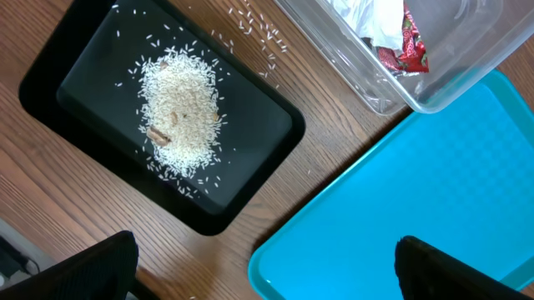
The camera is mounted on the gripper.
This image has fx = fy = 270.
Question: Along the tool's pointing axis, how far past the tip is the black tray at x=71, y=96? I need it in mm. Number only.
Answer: 247

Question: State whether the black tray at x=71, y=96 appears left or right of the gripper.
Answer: left

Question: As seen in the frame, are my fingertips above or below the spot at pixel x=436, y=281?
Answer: above

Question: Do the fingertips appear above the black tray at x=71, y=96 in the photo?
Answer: no

